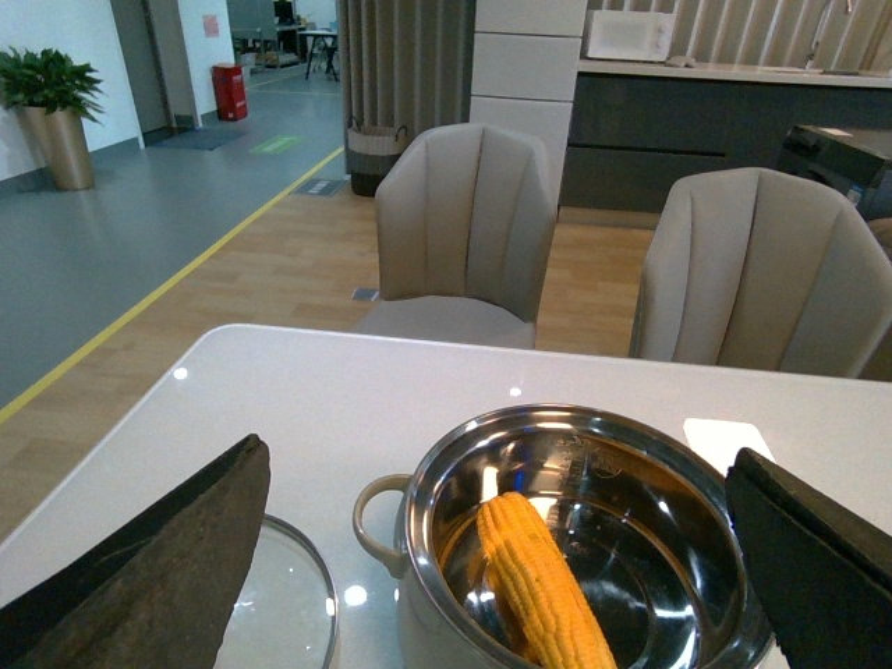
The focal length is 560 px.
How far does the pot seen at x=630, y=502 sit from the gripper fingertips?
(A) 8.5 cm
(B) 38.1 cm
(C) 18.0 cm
(B)
